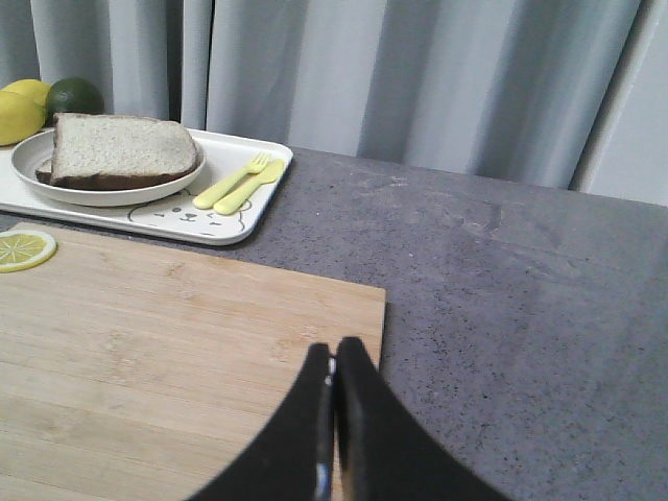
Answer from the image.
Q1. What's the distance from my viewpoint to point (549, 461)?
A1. Around 32.2 centimeters

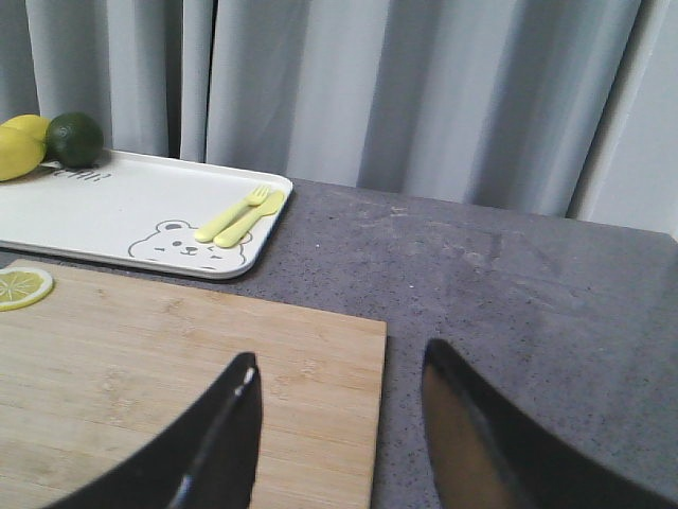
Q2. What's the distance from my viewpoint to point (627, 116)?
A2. Around 65.1 centimeters

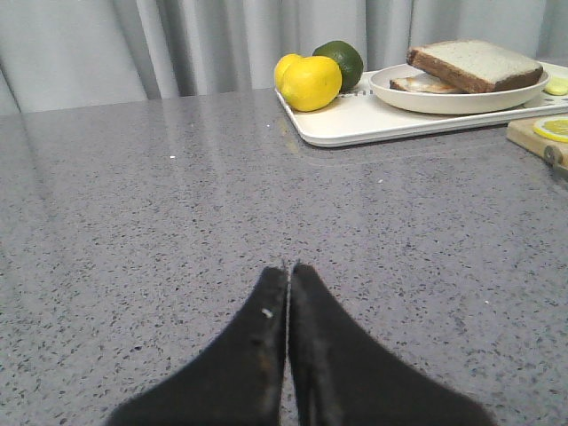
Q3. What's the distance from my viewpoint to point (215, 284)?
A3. Around 24.4 centimeters

